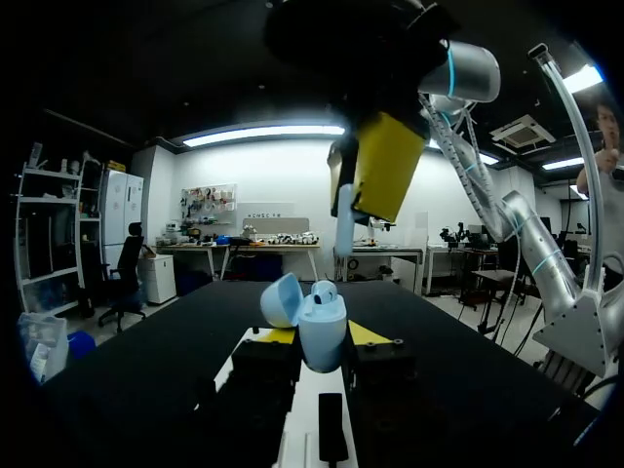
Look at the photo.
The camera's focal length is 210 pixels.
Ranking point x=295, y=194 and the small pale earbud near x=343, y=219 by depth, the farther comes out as point x=295, y=194.
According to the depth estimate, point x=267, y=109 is 2.69 meters from the camera.
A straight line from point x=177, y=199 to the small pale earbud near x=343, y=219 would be 4.11 meters long.
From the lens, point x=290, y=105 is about 2.69 meters away.
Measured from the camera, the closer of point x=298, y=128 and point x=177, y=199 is point x=298, y=128.
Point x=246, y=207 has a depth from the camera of 3.07 meters.
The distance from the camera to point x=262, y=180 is 3.08 meters.
